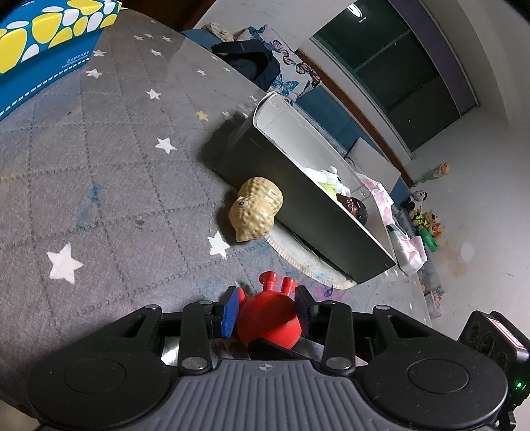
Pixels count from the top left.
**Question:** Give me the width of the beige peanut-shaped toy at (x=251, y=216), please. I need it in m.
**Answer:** 0.040

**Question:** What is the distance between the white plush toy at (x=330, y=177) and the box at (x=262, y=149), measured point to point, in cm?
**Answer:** 18.7

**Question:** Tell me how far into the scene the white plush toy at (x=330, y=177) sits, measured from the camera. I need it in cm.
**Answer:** 38.7

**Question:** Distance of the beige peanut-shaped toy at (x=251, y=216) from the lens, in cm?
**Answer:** 21.7

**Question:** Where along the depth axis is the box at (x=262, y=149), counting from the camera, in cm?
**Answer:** 23.5

